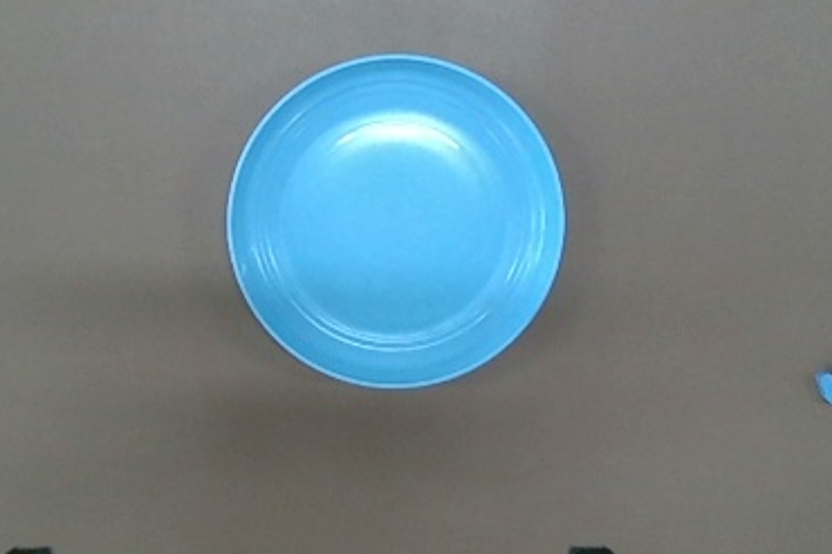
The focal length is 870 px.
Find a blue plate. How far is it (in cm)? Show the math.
Pixel: (398, 205)
Edge pixels: (229, 222), (564, 222)
Size in the image = 564 - 229 = 335 px
Real size: about 19.6 cm
Distance from the camera = focal length * real size / size in the image = 870 * 19.6 / 335 = 50.9 cm
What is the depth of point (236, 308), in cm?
53.8
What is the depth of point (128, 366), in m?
0.542
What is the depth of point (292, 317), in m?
0.525
